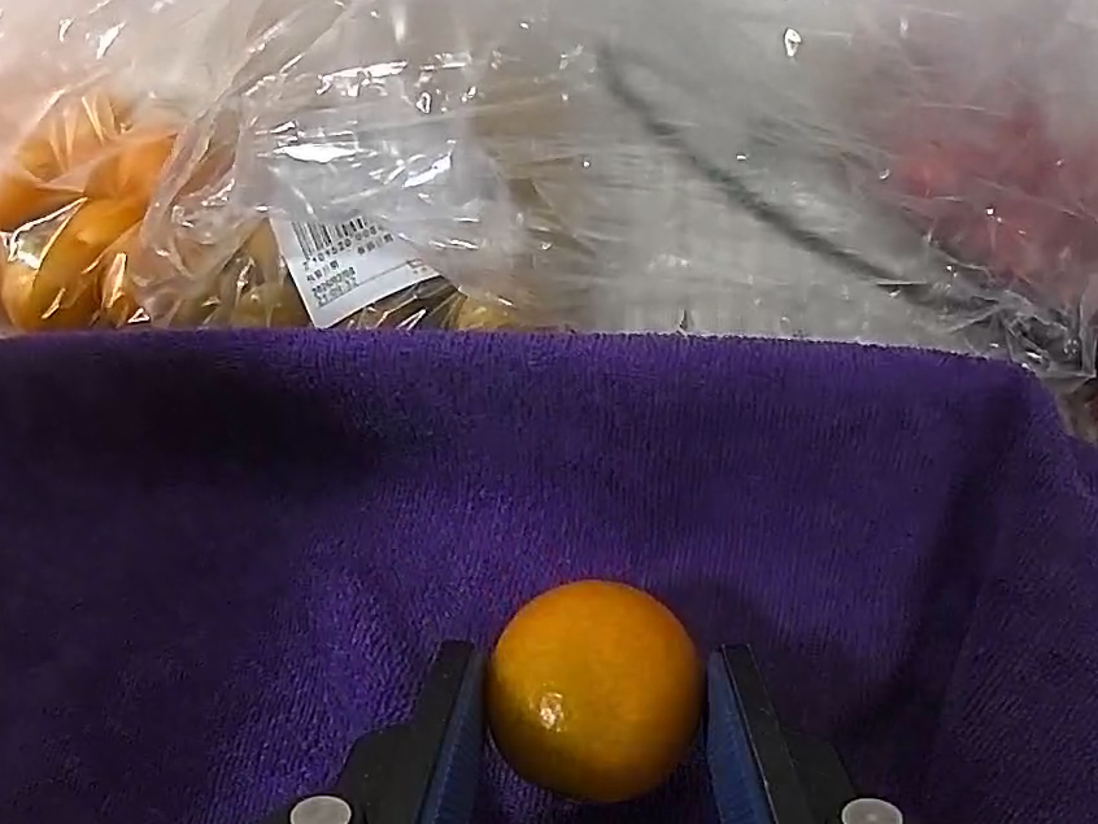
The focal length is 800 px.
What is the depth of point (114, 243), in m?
0.19
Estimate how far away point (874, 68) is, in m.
0.10
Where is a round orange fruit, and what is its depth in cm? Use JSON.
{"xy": [591, 672], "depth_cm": 10.7}
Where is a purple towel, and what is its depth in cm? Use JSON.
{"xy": [194, 562], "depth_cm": 15.3}
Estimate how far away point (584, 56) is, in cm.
12.1
